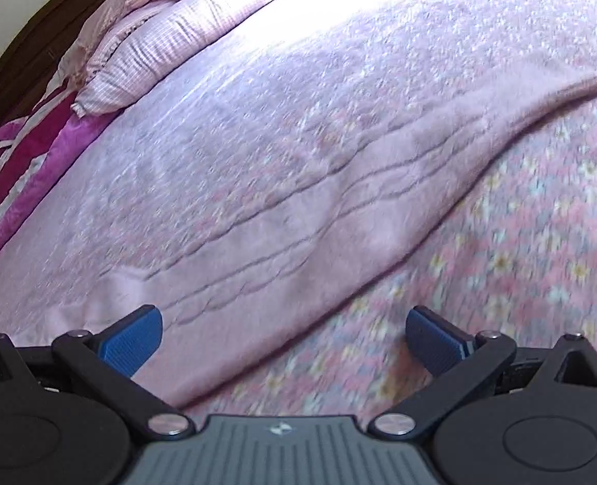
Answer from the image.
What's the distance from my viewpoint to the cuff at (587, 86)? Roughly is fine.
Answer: 16 centimeters.
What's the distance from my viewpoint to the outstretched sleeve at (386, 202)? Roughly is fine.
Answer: 20 centimeters.
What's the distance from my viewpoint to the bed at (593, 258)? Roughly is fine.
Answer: 11 centimeters.
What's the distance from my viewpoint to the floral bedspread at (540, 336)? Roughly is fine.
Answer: 11 centimeters.
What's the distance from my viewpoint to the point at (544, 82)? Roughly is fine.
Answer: 18 centimeters.
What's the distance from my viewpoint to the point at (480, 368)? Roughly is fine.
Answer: 7 centimeters.
